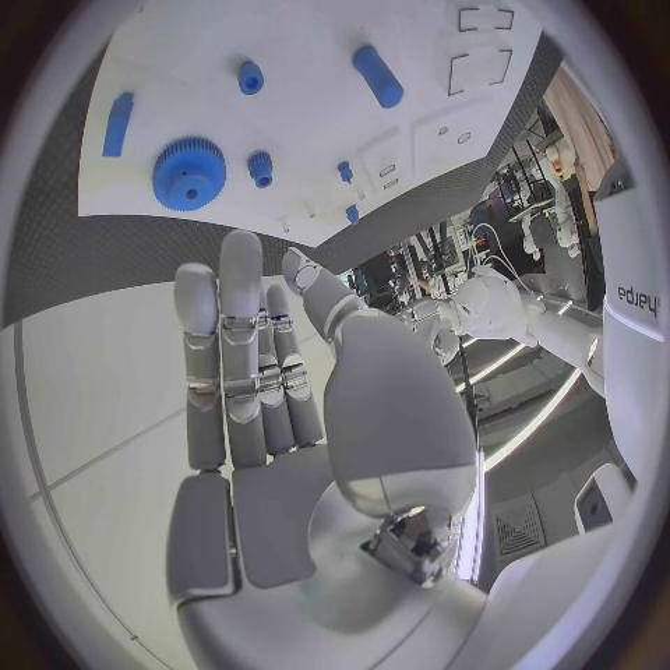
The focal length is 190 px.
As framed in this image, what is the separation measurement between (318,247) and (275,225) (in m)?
0.176

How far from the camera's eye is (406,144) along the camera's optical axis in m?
0.175

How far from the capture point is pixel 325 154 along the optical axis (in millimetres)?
167

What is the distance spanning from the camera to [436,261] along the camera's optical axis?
2.392 ft

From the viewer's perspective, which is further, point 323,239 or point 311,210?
point 323,239

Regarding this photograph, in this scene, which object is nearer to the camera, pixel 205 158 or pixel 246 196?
pixel 205 158

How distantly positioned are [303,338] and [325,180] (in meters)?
1.195

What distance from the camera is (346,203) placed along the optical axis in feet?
0.927

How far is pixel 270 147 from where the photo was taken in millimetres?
132

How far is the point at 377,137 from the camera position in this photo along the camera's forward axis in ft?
0.524

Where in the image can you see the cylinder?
[378,77]

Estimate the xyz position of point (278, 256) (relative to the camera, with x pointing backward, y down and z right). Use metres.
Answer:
(-0.380, -0.135, -0.106)

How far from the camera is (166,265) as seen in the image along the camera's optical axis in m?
0.207

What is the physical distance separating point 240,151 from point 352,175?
130 mm

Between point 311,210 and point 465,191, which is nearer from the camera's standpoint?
point 311,210

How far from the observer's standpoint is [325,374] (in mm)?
1404

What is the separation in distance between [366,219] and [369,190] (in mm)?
117

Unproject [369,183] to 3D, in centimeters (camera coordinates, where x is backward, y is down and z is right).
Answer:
(-24.5, -18.3, 6.1)

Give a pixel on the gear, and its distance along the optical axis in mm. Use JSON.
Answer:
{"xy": [190, 173], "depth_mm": 97}
